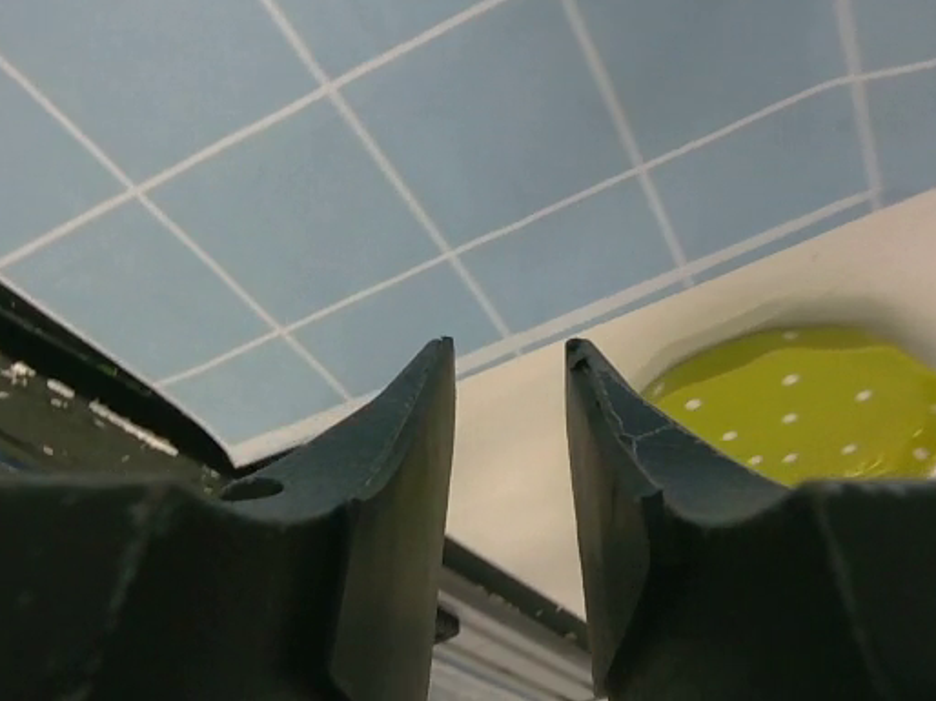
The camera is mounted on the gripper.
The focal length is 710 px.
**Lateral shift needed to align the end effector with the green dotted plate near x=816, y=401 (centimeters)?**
For the green dotted plate near x=816, y=401: 15.4 centimeters to the right.

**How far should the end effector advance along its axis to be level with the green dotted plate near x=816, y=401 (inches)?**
Around 3.6 inches to go.

